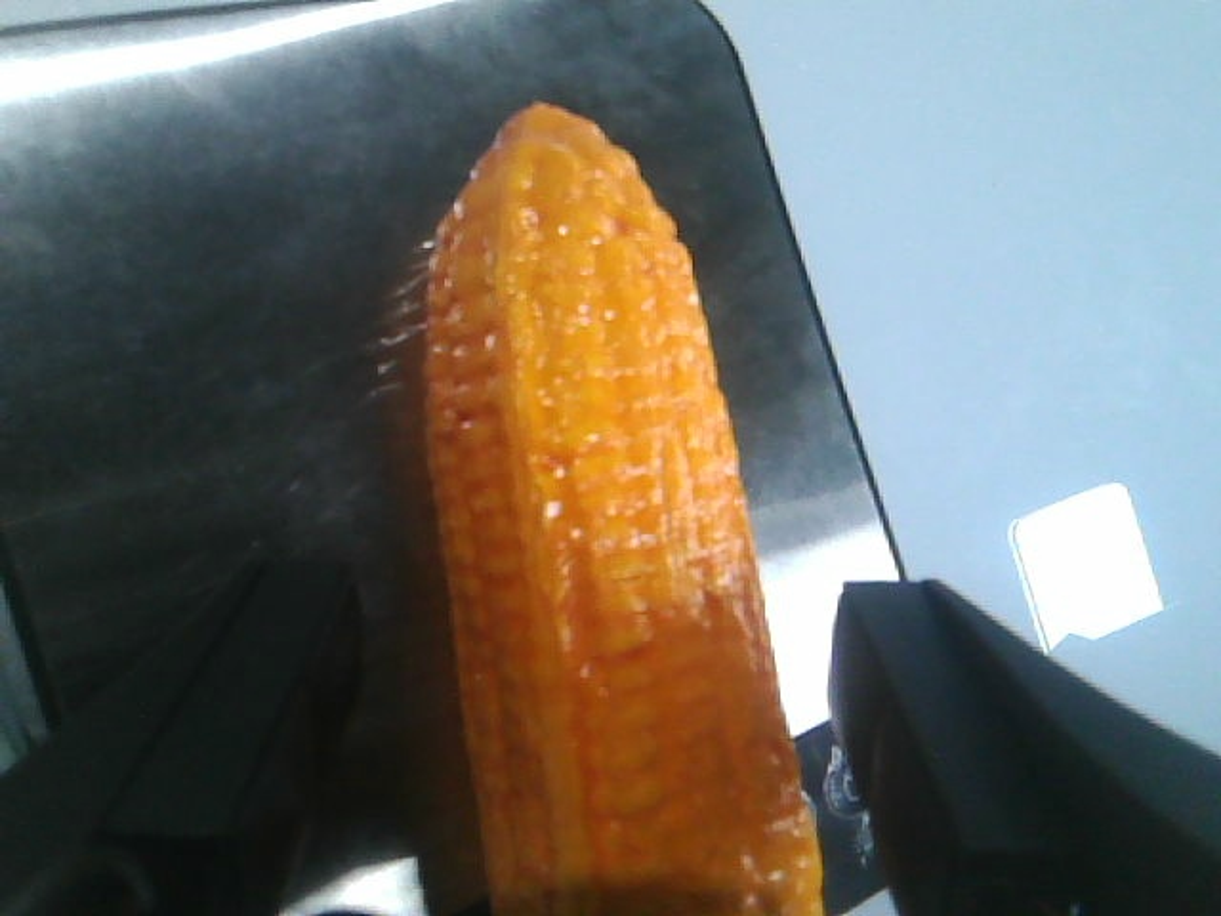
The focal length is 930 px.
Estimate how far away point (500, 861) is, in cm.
11.7
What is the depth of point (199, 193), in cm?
13.7
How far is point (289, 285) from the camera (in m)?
0.140
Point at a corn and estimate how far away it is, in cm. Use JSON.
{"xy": [638, 787], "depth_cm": 11.1}
